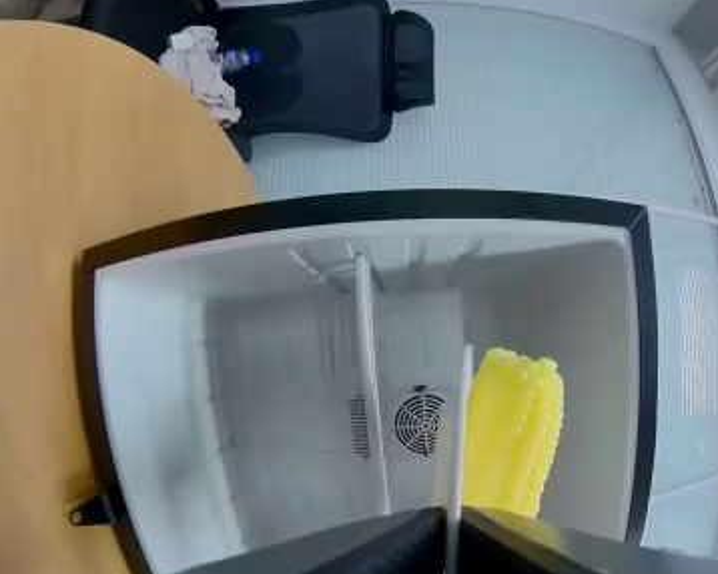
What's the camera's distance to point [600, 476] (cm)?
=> 15.9 cm
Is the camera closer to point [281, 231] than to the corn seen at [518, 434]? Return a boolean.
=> false
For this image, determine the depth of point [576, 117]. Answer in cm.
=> 92.7 cm
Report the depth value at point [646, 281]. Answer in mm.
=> 154 mm
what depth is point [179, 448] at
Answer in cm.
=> 26.8 cm
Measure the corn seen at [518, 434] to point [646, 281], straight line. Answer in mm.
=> 165 mm
